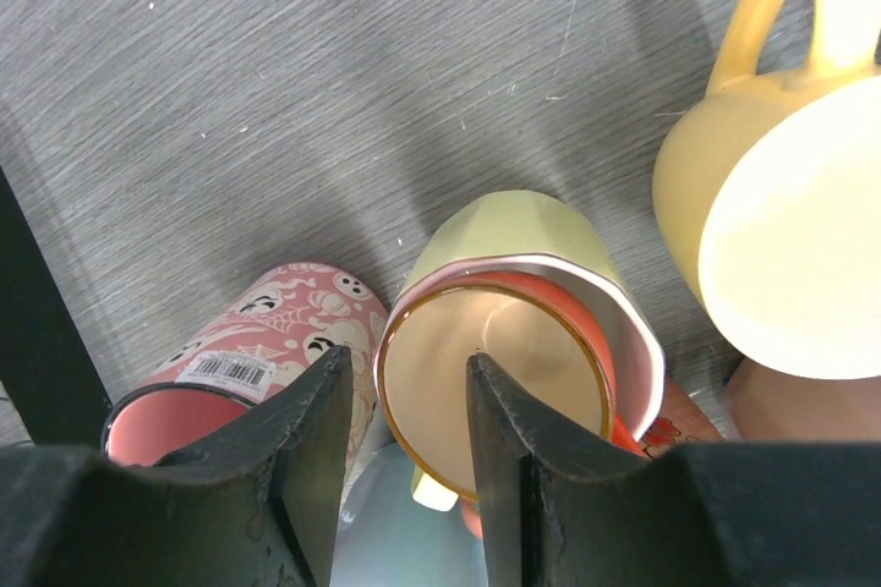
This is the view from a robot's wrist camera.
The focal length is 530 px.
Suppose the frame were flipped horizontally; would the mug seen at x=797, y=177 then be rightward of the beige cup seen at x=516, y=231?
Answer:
no
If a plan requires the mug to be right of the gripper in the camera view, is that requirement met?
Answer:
yes
